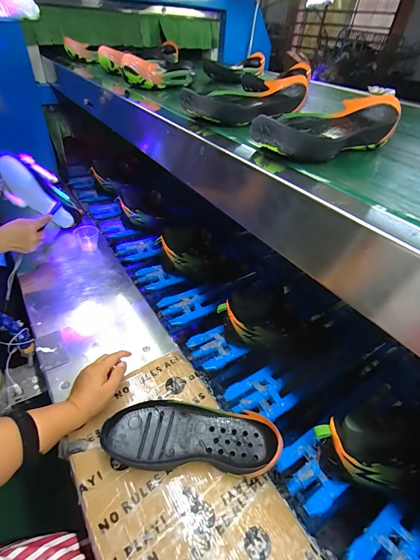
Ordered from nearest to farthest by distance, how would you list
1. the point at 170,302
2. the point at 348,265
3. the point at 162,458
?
the point at 162,458 → the point at 348,265 → the point at 170,302

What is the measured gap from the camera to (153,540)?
1.245 feet

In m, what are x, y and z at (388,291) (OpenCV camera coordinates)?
(0.396, 0.024, 0.669)

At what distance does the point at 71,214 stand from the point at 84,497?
2.367 feet

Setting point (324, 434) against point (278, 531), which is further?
point (324, 434)

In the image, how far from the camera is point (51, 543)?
0.409 meters

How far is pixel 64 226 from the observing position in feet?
2.899

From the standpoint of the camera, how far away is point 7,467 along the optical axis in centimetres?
34.9

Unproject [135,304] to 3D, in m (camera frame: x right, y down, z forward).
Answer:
(-0.172, 0.057, 0.696)

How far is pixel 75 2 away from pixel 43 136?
0.442 m

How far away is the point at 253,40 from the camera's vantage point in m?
1.568

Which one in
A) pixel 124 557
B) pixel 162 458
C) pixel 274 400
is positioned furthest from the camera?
pixel 274 400

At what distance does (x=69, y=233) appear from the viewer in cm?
86.8

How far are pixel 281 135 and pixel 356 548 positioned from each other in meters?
0.556

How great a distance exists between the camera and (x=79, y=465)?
435 millimetres

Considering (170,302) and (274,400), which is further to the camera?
(170,302)

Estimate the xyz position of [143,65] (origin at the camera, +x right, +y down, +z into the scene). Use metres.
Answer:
(-0.140, -0.451, 0.634)

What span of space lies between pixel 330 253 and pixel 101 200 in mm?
854

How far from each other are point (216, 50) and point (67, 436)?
1684 mm

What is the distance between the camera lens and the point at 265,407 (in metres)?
0.564

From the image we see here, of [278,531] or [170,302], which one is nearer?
[278,531]

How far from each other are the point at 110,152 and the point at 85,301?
793mm

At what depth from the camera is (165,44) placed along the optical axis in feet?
3.934
